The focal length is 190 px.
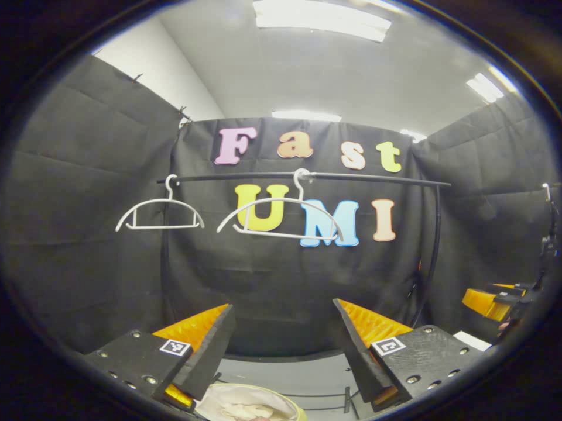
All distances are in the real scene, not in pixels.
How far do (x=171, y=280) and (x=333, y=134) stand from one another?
1.591m

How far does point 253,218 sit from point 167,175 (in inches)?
27.92

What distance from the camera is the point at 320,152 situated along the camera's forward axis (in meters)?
1.177

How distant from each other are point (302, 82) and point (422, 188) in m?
2.008

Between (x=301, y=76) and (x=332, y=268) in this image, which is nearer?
(x=332, y=268)

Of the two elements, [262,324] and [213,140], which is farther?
[213,140]

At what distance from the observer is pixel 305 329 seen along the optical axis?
996mm

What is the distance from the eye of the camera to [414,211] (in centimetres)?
108.9

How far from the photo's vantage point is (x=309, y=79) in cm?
179.1

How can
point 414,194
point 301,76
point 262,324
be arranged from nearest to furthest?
1. point 262,324
2. point 414,194
3. point 301,76

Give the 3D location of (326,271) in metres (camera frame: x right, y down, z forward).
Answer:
(0.273, 0.418, 1.048)

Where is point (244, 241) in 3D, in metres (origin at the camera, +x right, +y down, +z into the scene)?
(-0.209, 0.206, 1.057)

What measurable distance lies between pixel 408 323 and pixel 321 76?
2986 mm

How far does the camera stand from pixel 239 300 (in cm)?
99.9

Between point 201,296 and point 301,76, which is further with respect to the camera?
point 301,76

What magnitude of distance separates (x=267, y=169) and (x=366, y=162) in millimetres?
689

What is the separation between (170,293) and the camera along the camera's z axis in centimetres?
98.0

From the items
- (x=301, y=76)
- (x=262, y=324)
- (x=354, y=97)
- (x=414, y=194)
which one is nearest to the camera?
(x=262, y=324)

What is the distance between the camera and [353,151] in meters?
1.172

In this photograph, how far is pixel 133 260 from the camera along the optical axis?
2.535 ft

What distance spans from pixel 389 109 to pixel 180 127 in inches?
108.37

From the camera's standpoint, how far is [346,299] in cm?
103.4

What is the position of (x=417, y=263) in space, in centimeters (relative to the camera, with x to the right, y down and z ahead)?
(100.4, 43.8, 105.8)
